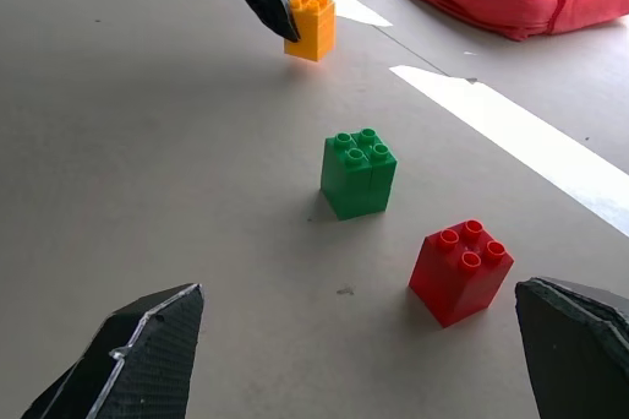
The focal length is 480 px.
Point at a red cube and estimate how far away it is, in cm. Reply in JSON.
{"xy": [461, 268], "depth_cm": 21.1}
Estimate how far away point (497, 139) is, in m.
0.349
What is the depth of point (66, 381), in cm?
6.5
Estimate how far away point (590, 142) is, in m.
0.357
